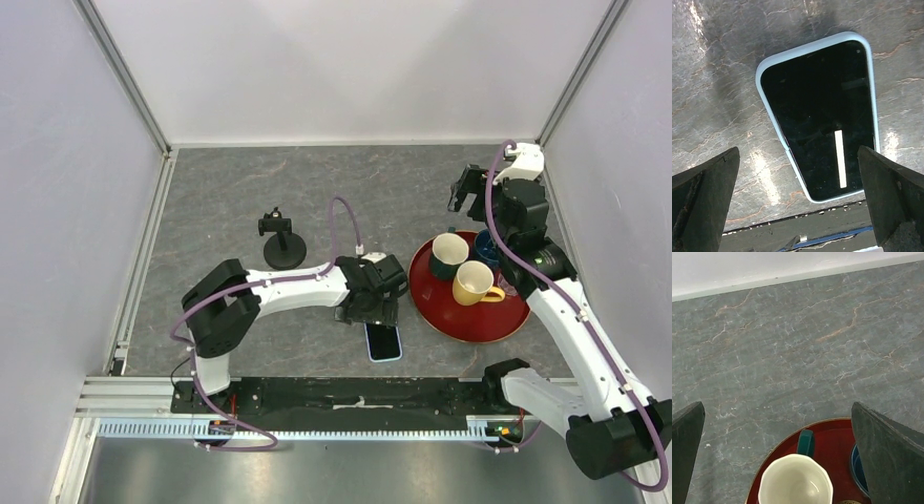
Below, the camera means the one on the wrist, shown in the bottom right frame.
The approach-axis offset between the TCP and the tray located at <835, 445> is 9.4 centimeters.
For the fingers to line up with the tray located at <835, 445>, the hand should shift 8.8 centimeters right.
